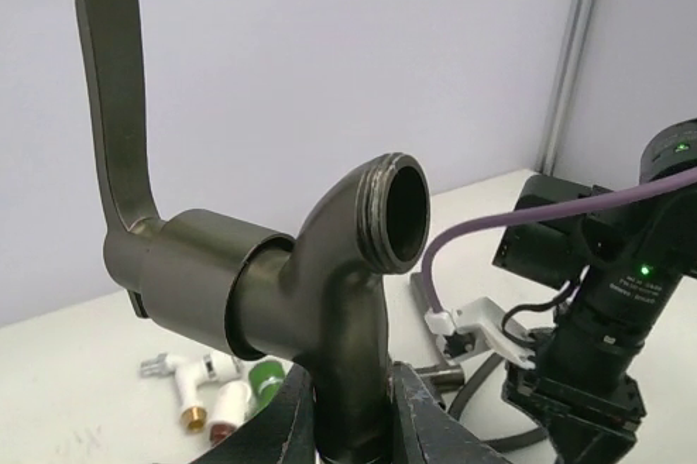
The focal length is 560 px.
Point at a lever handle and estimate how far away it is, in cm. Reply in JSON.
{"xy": [109, 19], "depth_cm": 10.6}
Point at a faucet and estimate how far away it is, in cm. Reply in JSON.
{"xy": [253, 292], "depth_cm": 10.9}
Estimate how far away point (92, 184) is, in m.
0.636
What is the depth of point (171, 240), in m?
0.119
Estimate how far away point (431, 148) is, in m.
0.886
